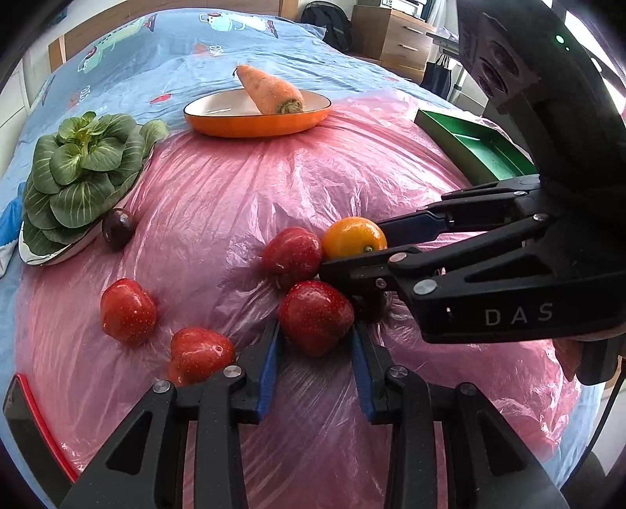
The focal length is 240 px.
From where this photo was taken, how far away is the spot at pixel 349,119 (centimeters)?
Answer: The spot at pixel 349,119 sits about 24 cm away.
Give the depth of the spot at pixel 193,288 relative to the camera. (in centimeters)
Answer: The camera is 11 cm from the spot at pixel 193,288.
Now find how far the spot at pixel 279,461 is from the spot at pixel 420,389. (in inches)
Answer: It's about 3 in.
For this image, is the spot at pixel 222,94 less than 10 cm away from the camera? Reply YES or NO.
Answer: NO
